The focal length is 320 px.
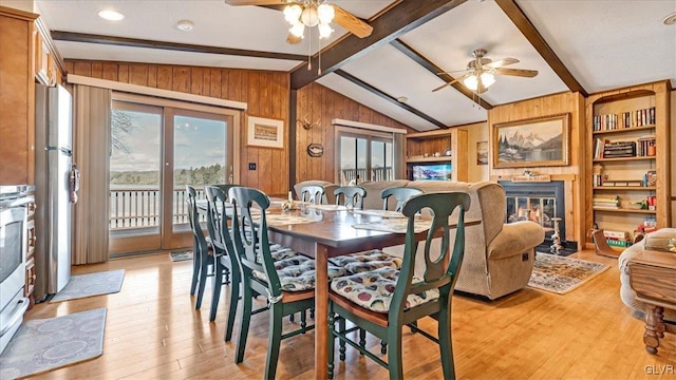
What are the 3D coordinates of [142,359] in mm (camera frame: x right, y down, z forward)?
(-1097, 949, 1812)

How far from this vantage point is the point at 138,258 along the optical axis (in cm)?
413

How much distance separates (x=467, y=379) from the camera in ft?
5.32

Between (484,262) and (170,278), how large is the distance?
298 centimetres

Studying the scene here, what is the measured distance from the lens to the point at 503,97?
5.65 meters

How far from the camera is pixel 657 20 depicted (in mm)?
3408

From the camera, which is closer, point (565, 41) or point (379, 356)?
point (379, 356)

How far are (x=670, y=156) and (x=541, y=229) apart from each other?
10.9 ft

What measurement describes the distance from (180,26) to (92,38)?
0.92 m

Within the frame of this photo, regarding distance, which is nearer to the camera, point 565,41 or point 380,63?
point 565,41

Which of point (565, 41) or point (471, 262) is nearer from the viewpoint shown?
point (471, 262)

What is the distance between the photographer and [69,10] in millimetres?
2893

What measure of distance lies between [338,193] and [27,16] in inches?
110

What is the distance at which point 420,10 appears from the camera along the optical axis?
3244 mm

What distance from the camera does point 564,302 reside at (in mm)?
2666

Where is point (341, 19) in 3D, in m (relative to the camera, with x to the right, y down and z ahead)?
(0.03, -1.44, 2.73)

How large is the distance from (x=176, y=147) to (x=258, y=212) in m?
3.09

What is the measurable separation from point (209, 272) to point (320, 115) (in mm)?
3737

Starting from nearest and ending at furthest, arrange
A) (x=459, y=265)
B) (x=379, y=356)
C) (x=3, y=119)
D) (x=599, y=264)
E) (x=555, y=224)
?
(x=459, y=265) < (x=379, y=356) < (x=3, y=119) < (x=599, y=264) < (x=555, y=224)

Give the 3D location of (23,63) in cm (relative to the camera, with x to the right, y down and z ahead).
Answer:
(-240, -96, 247)

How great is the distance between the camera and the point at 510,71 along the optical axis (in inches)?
156

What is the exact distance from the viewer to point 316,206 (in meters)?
2.84

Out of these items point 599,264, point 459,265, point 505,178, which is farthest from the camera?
point 505,178
